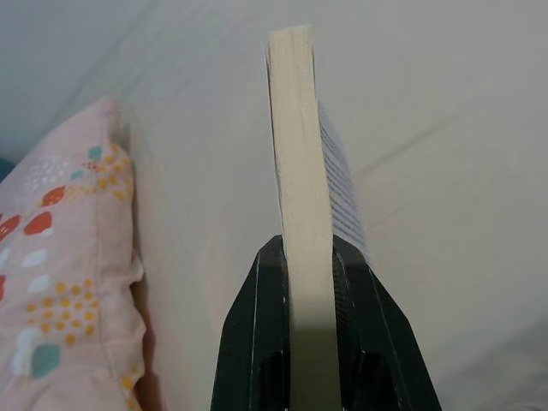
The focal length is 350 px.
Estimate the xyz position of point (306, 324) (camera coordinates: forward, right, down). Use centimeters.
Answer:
(7.7, 0.8, 2.8)

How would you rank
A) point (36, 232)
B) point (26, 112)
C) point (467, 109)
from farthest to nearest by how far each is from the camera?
1. point (26, 112)
2. point (36, 232)
3. point (467, 109)

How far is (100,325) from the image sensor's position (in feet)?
0.927

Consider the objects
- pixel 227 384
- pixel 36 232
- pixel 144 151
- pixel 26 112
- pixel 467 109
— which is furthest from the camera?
pixel 26 112

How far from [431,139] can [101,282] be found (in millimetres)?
294

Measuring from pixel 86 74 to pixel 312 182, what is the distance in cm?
89.9

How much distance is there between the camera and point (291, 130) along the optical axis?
0.344 feet

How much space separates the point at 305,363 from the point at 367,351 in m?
0.017

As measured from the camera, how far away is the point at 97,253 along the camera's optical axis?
13.20 inches

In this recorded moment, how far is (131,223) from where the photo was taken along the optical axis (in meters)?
0.400

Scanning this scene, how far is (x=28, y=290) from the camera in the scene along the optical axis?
0.945 ft

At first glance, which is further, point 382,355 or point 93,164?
point 93,164

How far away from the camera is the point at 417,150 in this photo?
22.9 centimetres

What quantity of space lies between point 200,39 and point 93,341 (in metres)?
0.456

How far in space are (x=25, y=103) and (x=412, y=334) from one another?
3.234ft

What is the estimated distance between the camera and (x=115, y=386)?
0.255 metres

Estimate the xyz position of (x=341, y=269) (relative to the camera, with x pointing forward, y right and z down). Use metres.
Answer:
(0.081, 0.016, 0.016)

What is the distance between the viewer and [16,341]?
0.259 meters

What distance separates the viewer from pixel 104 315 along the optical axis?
0.953ft

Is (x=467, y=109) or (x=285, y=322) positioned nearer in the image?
(x=285, y=322)

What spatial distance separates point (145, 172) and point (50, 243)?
0.151 m

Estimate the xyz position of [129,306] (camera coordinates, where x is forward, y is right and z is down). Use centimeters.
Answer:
(31.3, -12.9, 9.6)
